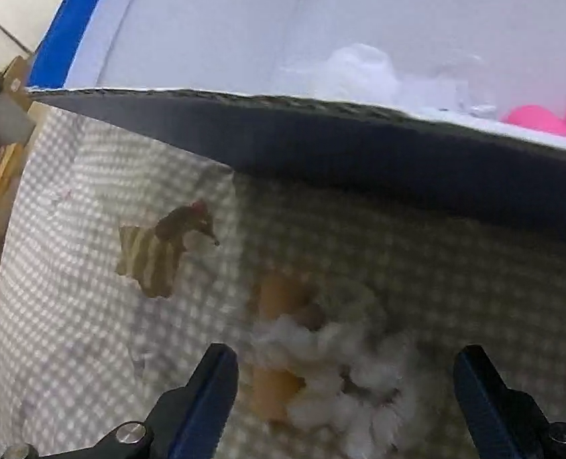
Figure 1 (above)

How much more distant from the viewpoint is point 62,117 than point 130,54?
157 millimeters.

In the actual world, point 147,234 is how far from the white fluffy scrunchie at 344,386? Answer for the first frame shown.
109 millimeters.

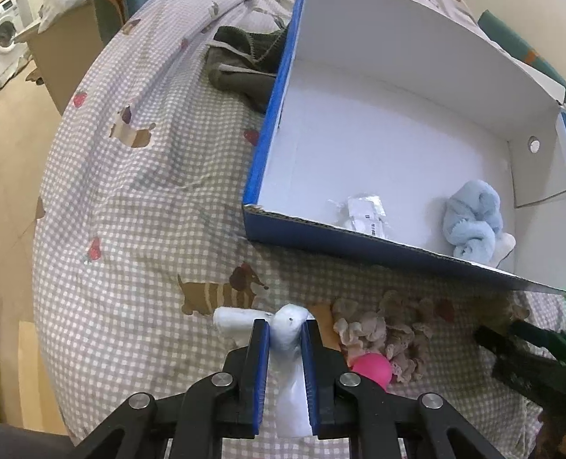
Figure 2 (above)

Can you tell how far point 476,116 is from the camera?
270 millimeters.

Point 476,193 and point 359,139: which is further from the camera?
Point 359,139.

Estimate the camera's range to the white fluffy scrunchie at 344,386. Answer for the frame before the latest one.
119 millimeters.

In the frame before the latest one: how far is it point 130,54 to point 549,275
165 millimeters.

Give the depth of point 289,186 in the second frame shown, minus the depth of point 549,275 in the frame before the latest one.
122 millimeters.

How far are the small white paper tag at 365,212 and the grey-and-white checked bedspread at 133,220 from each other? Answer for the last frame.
203 millimeters.

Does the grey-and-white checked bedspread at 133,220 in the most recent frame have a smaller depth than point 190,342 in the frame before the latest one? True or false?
False.

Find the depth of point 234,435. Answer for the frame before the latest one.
136 millimeters.

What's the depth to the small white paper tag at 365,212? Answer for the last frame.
235 millimeters.

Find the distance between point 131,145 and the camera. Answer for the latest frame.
242 millimeters.

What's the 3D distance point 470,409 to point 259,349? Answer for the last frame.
217 millimeters.

